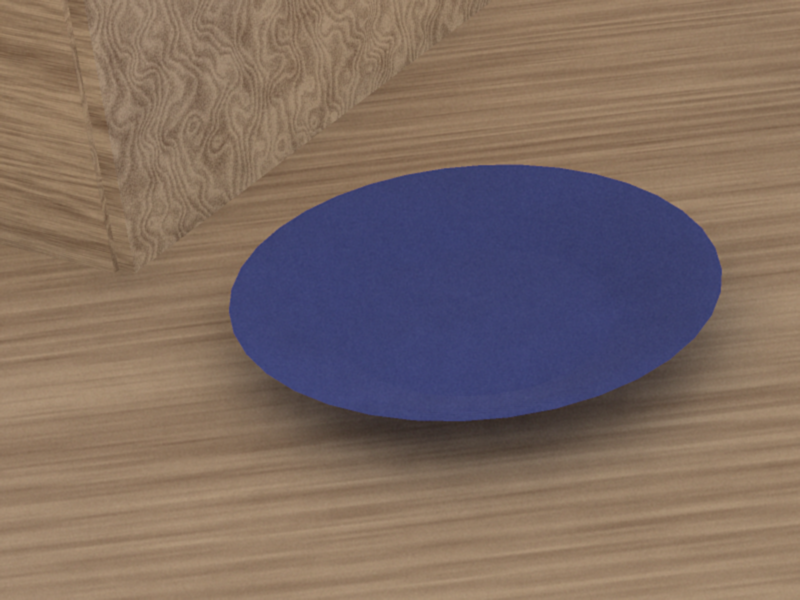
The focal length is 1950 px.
The distance from the camera to the plate @ (475, 292) is 32 inches.
The distance between the lens and the point at (282, 559) is 27 inches.
Looking at the point at (174, 473) and the point at (180, 170), the one further back is the point at (180, 170).
The point at (168, 242) lies at roughly 34 inches from the camera.
The image puts the point at (726, 482) at a depth of 27 inches.
The point at (305, 119) is at a depth of 37 inches.
The range from the camera to the point at (223, 38) is 35 inches.
